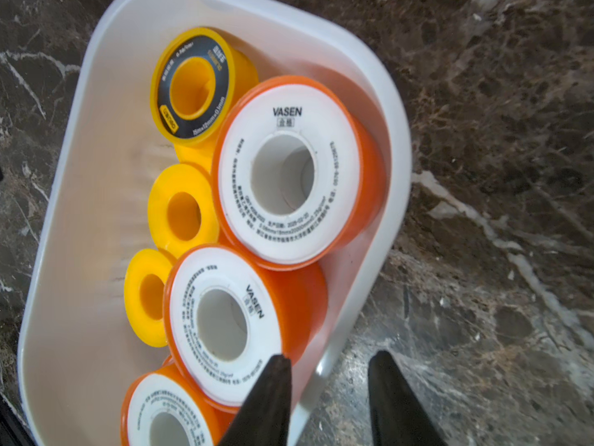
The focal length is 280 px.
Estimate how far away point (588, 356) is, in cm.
12.2
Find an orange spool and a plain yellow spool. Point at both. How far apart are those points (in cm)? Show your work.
Orange spool: pixel (170, 424), depth ≈ 14.3 cm
Plain yellow spool: pixel (148, 268), depth ≈ 17.2 cm
Gap in the image plane ≈ 7.6 cm
Depth gap = 17.2 − 14.3 = 2.9 cm
Total distance = √(gap in the image plane² + depth gap²) = √(7.6² + 2.9²) = 8.1 cm
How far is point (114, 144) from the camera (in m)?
0.154
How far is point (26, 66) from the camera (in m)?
0.263
